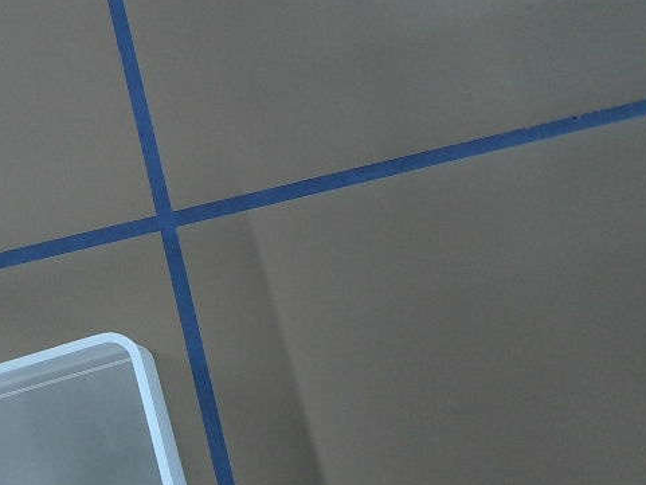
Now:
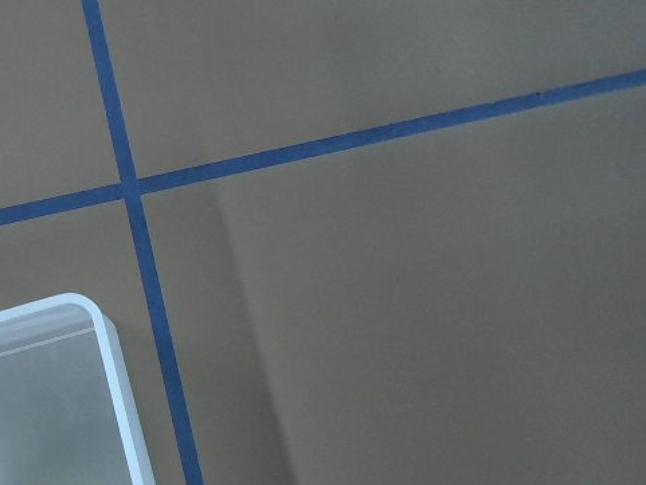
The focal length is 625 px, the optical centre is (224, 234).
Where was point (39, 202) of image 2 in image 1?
[78, 235]
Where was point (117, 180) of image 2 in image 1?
[153, 213]
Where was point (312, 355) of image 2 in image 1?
[347, 384]
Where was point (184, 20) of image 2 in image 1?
[216, 55]
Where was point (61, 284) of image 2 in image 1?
[100, 316]
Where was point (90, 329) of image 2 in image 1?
[128, 359]
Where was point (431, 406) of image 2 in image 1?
[469, 436]
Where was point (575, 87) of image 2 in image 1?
[613, 111]
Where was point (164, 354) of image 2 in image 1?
[200, 383]
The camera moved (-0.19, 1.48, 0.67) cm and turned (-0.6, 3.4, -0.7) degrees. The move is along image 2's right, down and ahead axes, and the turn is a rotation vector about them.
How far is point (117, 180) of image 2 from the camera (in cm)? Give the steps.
Match in image 1: (153, 213)
Lens distortion: small
With the camera's turn undone = (153, 213) rotated by (0.6, -3.4, 0.7) degrees = (115, 205)
Disparity in y = 205 - 180 = 25 px
Pixels from centre = 205 - 234 = -29 px
Depth = (focal length * move down - pixels from centre * move ahead) / disparity = (625 * 1.48 - (-29) * 0.67) / 25 = (925 - (-19.43)) / 25 = 944.43 / 25 = 37.8 cm
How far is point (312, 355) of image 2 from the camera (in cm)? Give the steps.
Match in image 1: (347, 384)
Lens distortion: small
With the camera's turn undone = (347, 384) rotated by (0.6, -3.4, 0.7) degrees = (307, 377)
Disparity in y = 377 - 355 = 22 px
Pixels from centre = 377 - 234 = 143 px
Depth = (focal length * move down - pixels from centre * move ahead) / disparity = (625 * 1.48 - 143 * 0.67) / 22 = (925 - 95.81) / 22 = 829.19 / 22 = 37.7 cm
